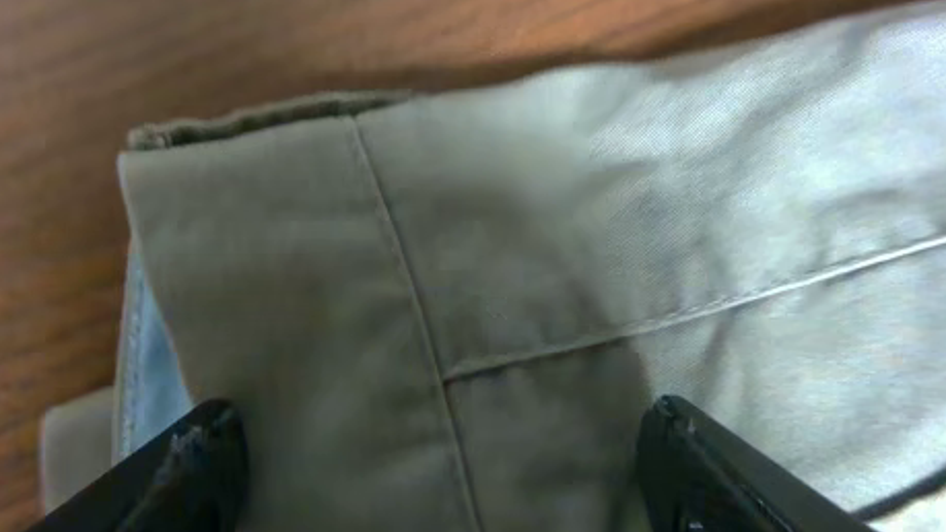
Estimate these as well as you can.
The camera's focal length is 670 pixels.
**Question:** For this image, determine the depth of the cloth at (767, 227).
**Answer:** Roughly 12.6 cm

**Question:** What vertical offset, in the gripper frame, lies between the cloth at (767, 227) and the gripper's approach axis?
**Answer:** 1.1 cm up

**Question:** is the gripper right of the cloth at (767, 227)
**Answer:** No

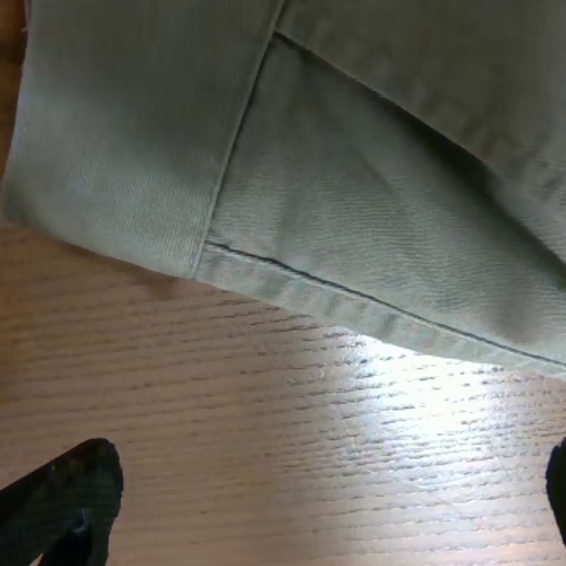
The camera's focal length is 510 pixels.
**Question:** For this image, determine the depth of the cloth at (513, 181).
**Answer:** Roughly 10.8 cm

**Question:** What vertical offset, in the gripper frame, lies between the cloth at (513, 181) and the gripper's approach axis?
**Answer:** 4.4 cm up

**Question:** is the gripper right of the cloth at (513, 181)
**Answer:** No

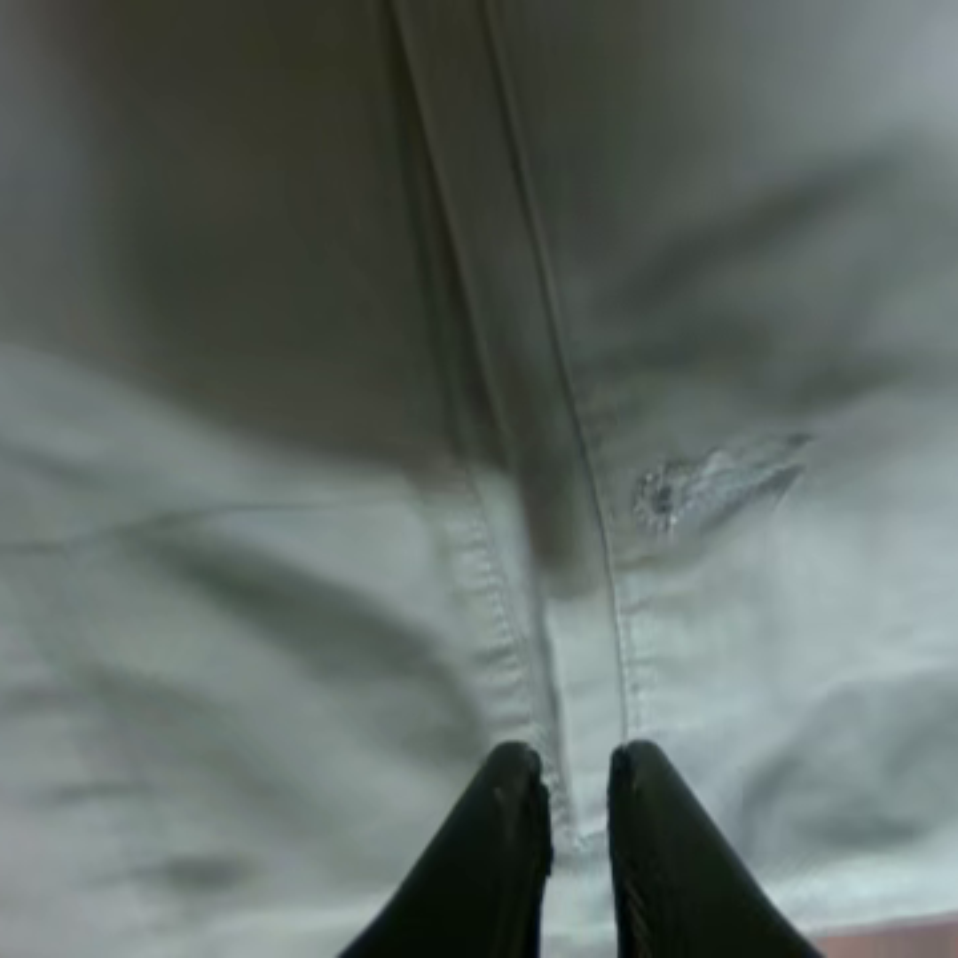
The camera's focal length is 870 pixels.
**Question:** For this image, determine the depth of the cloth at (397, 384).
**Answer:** Roughly 12.9 cm

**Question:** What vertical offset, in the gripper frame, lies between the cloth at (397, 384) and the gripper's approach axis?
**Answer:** 2.8 cm up

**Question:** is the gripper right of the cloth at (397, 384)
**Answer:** Yes

